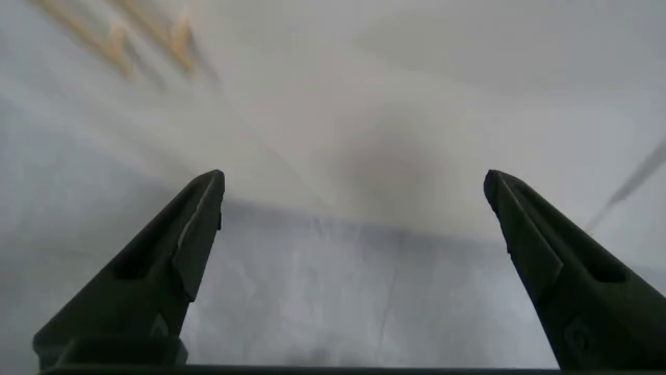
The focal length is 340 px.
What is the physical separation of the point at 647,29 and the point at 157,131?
55.5cm

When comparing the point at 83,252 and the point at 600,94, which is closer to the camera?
the point at 600,94

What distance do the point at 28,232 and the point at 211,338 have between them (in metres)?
0.449

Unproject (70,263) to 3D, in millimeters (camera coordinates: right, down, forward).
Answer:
(-526, 155, 680)

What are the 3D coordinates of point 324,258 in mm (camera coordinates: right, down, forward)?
(-19, 174, 820)

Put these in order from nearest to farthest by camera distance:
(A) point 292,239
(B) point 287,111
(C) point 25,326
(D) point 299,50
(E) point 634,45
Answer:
1. (E) point 634,45
2. (D) point 299,50
3. (B) point 287,111
4. (C) point 25,326
5. (A) point 292,239

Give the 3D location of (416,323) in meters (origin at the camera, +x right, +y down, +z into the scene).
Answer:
(0.170, 0.276, 0.685)

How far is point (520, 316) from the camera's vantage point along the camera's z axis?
0.625 metres

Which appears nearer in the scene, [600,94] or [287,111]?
[600,94]

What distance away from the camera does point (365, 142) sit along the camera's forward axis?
0.390 metres

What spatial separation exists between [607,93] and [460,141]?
0.399ft

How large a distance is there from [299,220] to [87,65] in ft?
1.912

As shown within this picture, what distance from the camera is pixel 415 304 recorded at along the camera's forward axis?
70.1 cm

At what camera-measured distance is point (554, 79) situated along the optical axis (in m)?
0.244

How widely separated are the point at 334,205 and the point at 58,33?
44.1 centimetres

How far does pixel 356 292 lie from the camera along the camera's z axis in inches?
29.84

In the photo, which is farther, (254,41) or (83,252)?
(83,252)

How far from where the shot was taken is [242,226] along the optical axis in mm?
950

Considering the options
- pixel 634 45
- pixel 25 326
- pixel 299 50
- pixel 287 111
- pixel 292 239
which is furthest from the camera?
pixel 292 239

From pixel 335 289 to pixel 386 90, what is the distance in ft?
1.892

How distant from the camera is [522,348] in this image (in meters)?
0.603

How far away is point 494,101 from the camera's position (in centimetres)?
27.9

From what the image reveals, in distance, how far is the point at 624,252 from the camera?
48.9cm
